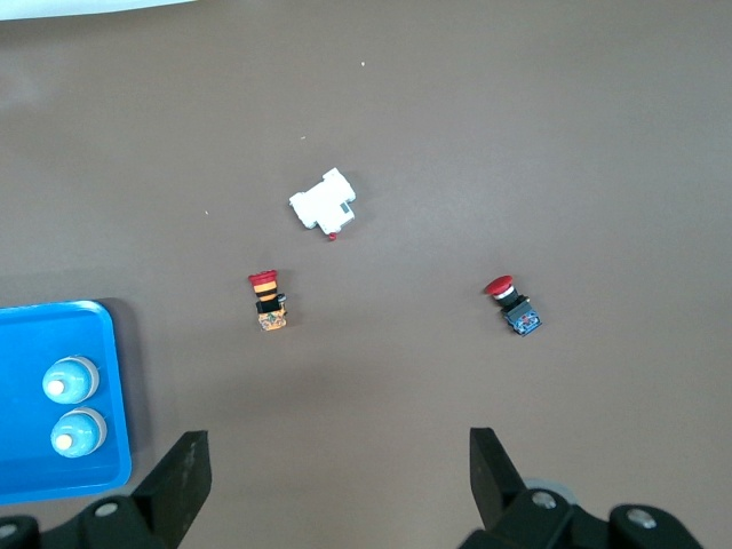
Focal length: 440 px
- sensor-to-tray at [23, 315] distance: 58cm
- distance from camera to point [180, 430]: 62cm
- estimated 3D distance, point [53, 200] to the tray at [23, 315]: 16cm
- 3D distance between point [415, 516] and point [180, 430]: 35cm
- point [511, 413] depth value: 62cm
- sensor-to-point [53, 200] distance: 60cm
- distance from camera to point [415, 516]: 62cm
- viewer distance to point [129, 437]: 62cm
